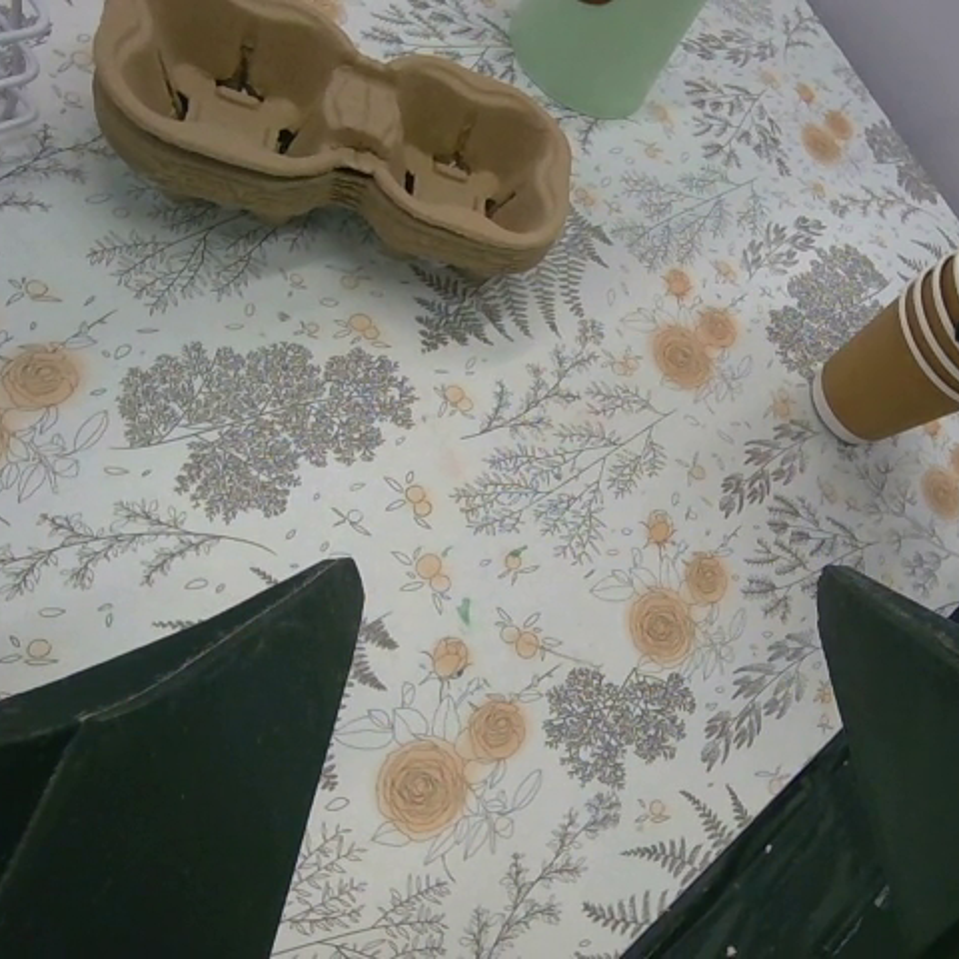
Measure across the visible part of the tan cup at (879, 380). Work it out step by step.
Physical size ≈ 6.5 cm
Endpoints: (851, 339), (911, 426)
Apparent size = √((911 - 851)² + (426 - 339)²) = 106 px
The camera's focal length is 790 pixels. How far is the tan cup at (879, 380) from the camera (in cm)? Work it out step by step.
Depth = focal length · physical size / apparent size = 790 · 6.5 / 106 = 48.4 cm
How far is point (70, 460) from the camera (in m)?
0.323
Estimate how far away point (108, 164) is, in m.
0.373
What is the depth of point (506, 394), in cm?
42.5
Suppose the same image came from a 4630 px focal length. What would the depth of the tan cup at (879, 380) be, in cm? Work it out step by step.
Depth = focal length · physical size / apparent size = 4630 · 6.5 / 106 = 283.9 cm
